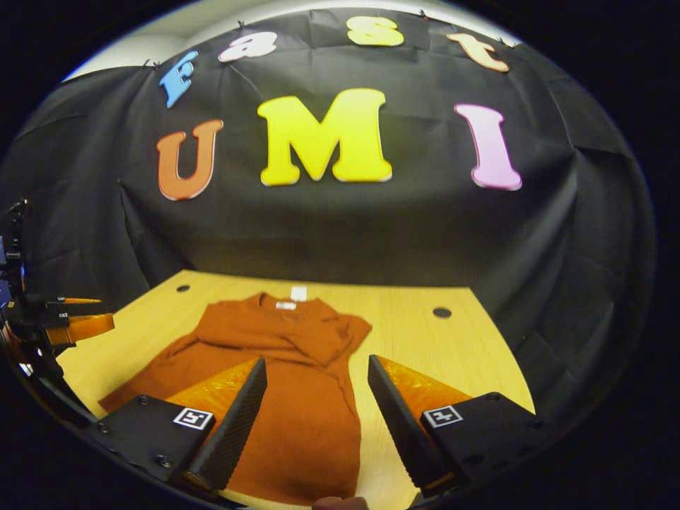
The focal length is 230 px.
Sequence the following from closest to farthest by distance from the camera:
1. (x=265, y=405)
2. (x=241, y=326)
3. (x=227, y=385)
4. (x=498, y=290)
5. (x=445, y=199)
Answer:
(x=227, y=385) → (x=265, y=405) → (x=241, y=326) → (x=445, y=199) → (x=498, y=290)

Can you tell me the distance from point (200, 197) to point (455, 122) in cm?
82.6

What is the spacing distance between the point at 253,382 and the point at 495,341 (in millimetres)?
556

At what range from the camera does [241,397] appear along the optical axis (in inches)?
3.23

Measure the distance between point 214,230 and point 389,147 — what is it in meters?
0.60

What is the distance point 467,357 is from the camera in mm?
388

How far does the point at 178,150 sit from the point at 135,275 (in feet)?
2.04

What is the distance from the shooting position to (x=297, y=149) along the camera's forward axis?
0.55 meters

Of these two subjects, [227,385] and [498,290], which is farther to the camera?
[498,290]

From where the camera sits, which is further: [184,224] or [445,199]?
[184,224]

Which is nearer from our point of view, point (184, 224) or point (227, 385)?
point (227, 385)

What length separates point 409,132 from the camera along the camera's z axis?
502 millimetres

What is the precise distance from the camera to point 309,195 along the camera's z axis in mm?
594

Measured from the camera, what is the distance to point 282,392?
1.030ft

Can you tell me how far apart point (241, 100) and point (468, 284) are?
1.01 m

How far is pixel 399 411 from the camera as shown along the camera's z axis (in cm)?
7.8

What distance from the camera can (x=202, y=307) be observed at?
0.56 m

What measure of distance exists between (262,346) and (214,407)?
37.1 cm

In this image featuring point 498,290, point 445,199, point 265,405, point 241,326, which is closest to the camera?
point 265,405

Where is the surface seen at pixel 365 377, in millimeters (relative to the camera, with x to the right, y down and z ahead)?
(53, 257, 366)

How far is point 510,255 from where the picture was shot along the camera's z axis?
593 millimetres

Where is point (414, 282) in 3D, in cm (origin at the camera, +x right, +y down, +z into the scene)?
(24.1, 9.7, 69.8)

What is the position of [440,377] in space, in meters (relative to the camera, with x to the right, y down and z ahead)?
(0.201, 0.262, 0.344)
